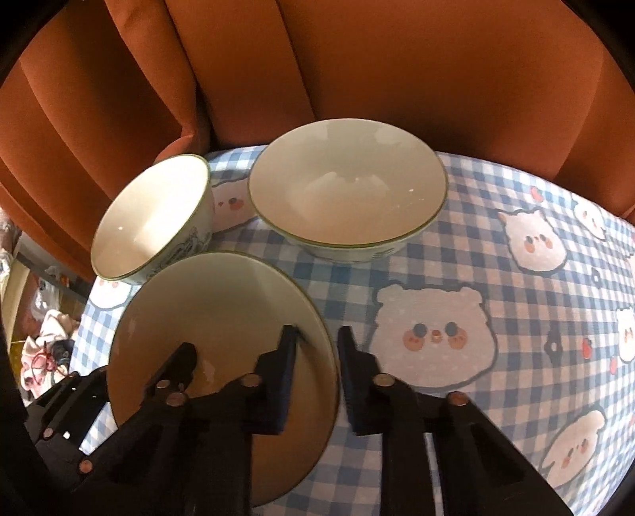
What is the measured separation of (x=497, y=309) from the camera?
154 mm

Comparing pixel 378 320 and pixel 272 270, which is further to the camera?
pixel 378 320

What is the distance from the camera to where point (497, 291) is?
16.0 centimetres

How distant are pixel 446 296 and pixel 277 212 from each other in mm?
136

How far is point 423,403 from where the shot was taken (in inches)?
2.69

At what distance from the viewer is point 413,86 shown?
0.573ft

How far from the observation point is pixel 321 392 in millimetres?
94

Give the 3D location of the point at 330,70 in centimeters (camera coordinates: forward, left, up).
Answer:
(17.4, -1.4, 19.3)

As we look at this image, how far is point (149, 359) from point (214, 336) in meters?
0.045

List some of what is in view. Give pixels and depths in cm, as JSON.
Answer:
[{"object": "blue-checked tablecloth", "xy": [516, 317], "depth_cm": 14.7}]

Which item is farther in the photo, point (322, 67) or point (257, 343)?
point (322, 67)

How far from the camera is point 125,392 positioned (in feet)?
0.304

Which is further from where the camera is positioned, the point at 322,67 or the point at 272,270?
the point at 322,67

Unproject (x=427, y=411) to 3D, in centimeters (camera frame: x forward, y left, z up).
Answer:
(6.5, -3.7, -4.6)

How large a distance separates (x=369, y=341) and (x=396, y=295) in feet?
0.129

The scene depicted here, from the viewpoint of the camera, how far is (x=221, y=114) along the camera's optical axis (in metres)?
0.220

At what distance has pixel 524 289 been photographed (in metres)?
0.156

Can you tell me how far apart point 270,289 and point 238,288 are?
2.1 centimetres
